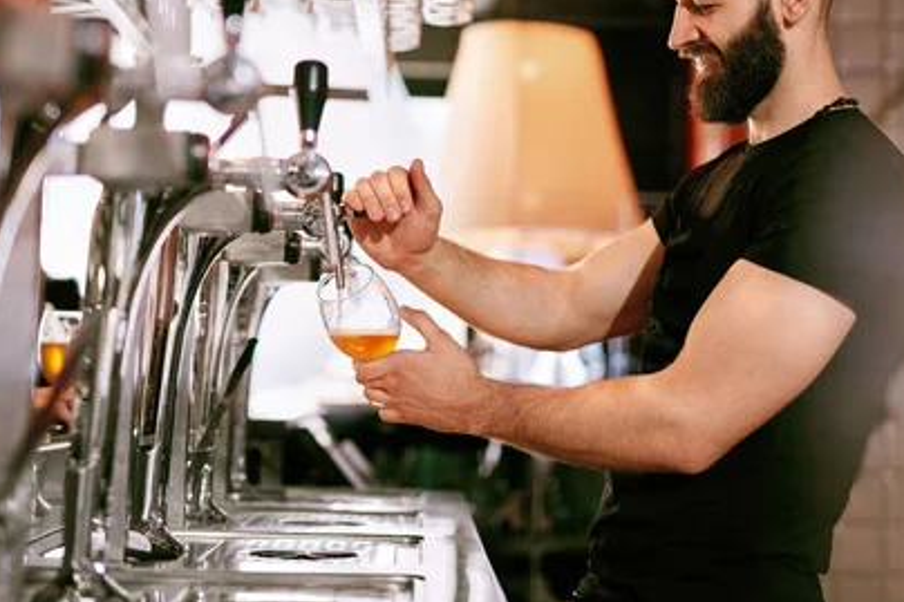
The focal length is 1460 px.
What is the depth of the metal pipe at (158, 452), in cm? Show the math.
Opposite edges: (205, 236), (148, 561)
Physical size ~ 33.5 cm
Size in pixels = sqrt((205 - 148)**2 + (561 - 236)**2) = 330 px
Distance = focal length * physical size / size in pixels = 1460 * 33.5 / 330 = 148.2 cm
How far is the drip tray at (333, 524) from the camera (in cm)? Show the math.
Opposite edges: (186, 527), (452, 533)
Physical size ~ 34.2 cm
Size in pixels = sqrt((452 - 186)**2 + (533 - 527)**2) = 266 px
Distance = focal length * physical size / size in pixels = 1460 * 34.2 / 266 = 187.7 cm
